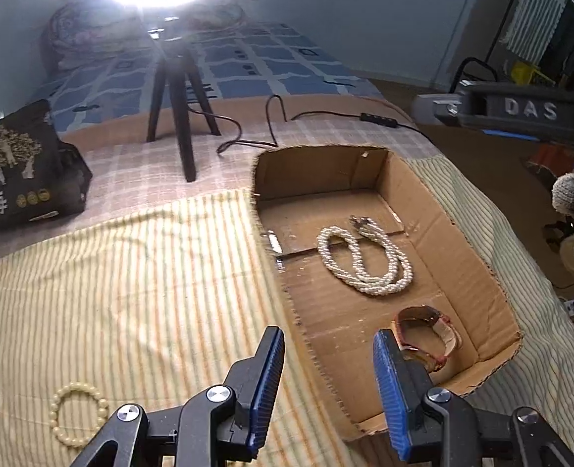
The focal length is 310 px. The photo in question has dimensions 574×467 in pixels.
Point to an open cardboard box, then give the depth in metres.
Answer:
[448, 224], 0.265 metres

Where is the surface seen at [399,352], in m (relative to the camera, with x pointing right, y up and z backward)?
(0.038, -0.041, -0.094)

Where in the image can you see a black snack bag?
(9, 174)

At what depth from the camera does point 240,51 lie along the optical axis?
0.814 m

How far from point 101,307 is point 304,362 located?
187 mm

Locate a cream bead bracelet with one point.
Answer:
[78, 413]

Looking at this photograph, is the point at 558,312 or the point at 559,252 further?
the point at 559,252

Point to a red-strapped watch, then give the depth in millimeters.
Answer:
(429, 332), 240 millimeters

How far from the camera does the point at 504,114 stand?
0.091m

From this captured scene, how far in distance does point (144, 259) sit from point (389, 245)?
240 millimetres

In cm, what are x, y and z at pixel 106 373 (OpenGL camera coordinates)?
(-15.0, -10.7, -19.7)

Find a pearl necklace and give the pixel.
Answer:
[366, 263]

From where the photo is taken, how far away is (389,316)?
0.819 ft

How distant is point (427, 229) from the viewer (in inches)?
11.50

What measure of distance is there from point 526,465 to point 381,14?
6.449ft

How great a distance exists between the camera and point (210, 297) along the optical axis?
254 millimetres

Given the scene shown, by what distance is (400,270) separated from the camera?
0.285 metres

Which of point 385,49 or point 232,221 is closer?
point 232,221

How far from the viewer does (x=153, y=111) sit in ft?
1.232

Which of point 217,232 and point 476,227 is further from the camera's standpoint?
point 476,227

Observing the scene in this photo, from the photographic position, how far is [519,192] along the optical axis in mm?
1097

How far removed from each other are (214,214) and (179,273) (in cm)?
7.8
